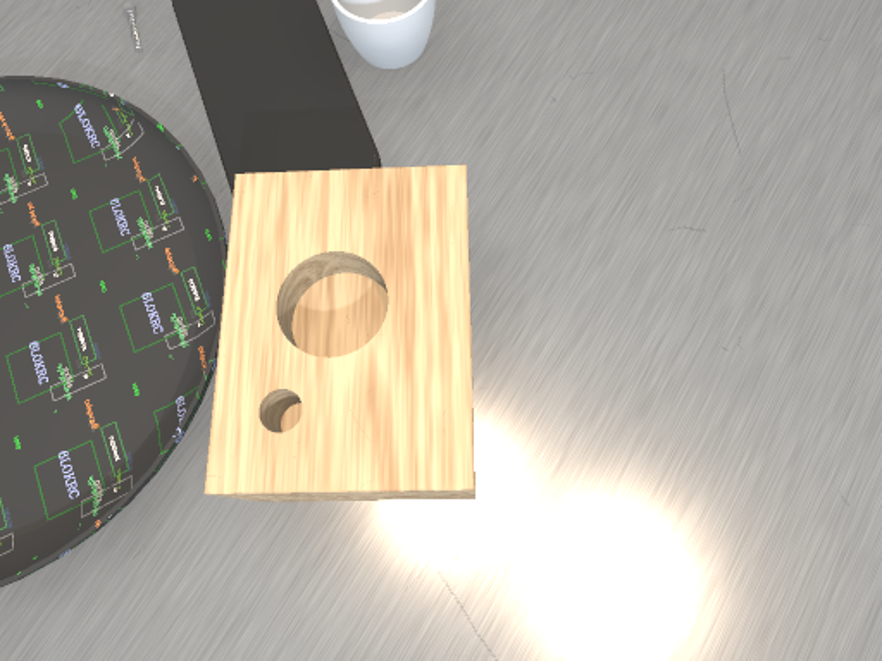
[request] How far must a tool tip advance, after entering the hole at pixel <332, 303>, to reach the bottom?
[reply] 0.8 inches
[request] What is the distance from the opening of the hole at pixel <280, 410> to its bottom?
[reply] 1.0 inches
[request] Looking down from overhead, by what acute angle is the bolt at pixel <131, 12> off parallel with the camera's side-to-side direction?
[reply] 72°
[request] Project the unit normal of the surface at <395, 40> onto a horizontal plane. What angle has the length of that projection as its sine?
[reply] 83°
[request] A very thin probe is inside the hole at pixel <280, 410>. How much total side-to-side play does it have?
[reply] 0.6 inches
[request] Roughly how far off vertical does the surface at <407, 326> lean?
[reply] 90°
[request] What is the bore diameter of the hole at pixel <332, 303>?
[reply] 1.6 inches
